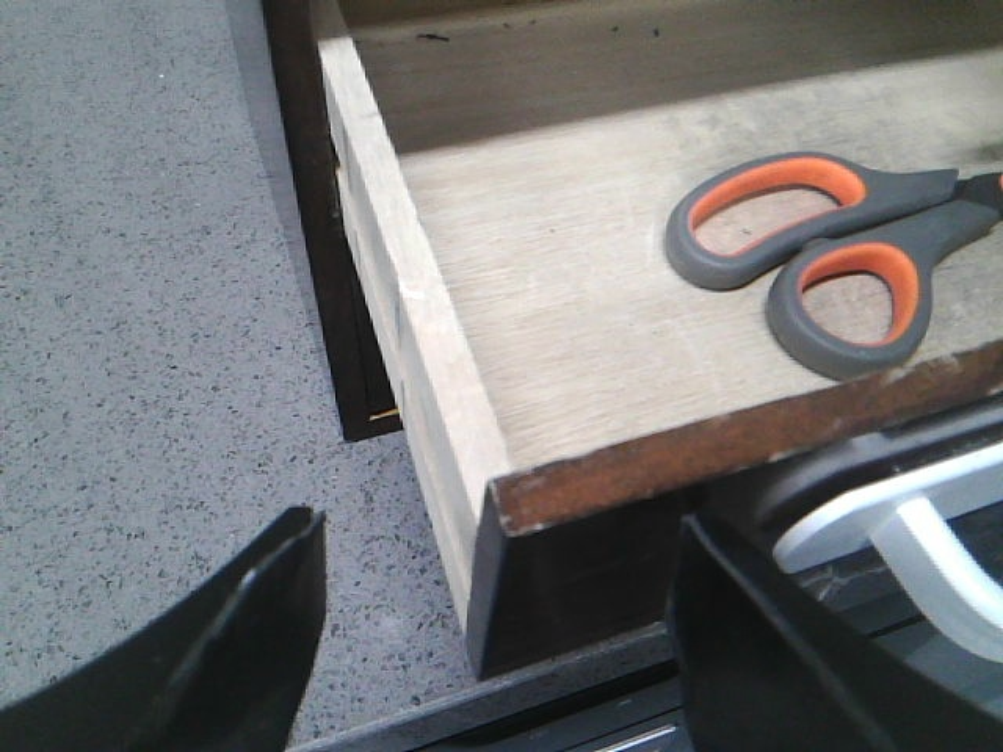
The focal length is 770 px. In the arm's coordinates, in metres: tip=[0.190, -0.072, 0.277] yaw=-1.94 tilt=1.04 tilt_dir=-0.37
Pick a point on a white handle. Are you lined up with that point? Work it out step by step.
White handle: pixel (897, 513)
Going straight down, the gripper lands at: (499, 564)
Gap right in the image ~ 0.071 m
Gap up in the image ~ 0.017 m
Image right, in the arm's axes = (cos(yaw), sin(yaw)) = (cos(-1.94), sin(-1.94)) = (-0.361, -0.933)
Image up, in the arm's axes = (-sin(yaw), cos(yaw)) = (0.933, -0.361)
Move = gap right * image right + gap up * image up = 0.071 * (-0.361, -0.933) + 0.017 * (0.933, -0.361) = (-0.010, -0.072) m
Target = tip + move = (0.190, -0.072) + (-0.010, -0.072) = (0.180, -0.144) m
Distance to move = sqrt((-0.010)**2 + (-0.072)**2) = 0.073 m
Lined up (within 0.02 m)? 0.073 >= 0.02, so no
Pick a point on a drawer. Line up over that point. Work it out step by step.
Drawer: pixel (521, 141)
Going straight down, the gripper lands at: (499, 564)
Gap right in the image ~ 0.008 m
Gap up in the image ~ 0.179 m
Image right, in the arm's axes = (cos(yaw), sin(yaw)) = (cos(-1.94), sin(-1.94)) = (-0.361, -0.933)
Image up, in the arm's axes = (-sin(yaw), cos(yaw)) = (0.933, -0.361)
Move = gap right * image right + gap up * image up = 0.008 * (-0.361, -0.933) + 0.179 * (0.933, -0.361) = (0.164, -0.072) m
Target = tip + move = (0.190, -0.072) + (0.164, -0.072) = (0.354, -0.144) m
Distance to move = sqrt(0.164**2 + (-0.072)**2) = 0.179 m
Lined up before the move (within 0.02 m)? 0.179 >= 0.02, so no
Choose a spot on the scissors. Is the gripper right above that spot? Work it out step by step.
Scissors: pixel (897, 223)
Going straight down, the gripper lands at: (499, 564)
Gap right in the image ~ 0.126 m
Gap up in the image ~ 0.138 m
Image right, in the arm's axes = (cos(yaw), sin(yaw)) = (cos(-1.94), sin(-1.94)) = (-0.361, -0.933)
Image up, in the arm's axes = (-sin(yaw), cos(yaw)) = (0.933, -0.361)
Move = gap right * image right + gap up * image up = 0.126 * (-0.361, -0.933) + 0.138 * (0.933, -0.361) = (0.083, -0.167) m
Target = tip + move = (0.190, -0.072) + (0.083, -0.167) = (0.273, -0.239) m
Distance to move = sqrt(0.083**2 + (-0.167)**2) = 0.186 m
Lined up (within 0.02 m)? 0.186 >= 0.02, so no
